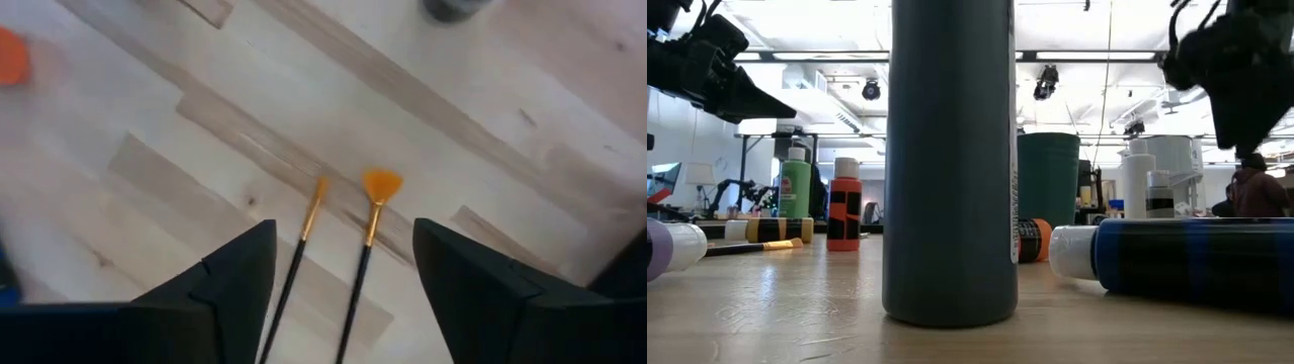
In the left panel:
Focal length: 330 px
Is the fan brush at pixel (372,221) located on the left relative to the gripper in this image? nope
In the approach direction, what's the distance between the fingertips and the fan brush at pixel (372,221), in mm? approx. 92 mm
